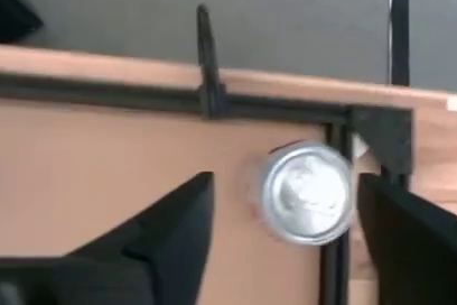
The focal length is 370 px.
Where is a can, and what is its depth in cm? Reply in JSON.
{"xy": [306, 195], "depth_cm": 24.0}
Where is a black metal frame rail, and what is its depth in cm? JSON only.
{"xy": [380, 123], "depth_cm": 32.7}
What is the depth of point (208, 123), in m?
0.326
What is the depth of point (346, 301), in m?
0.300
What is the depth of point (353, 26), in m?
1.158
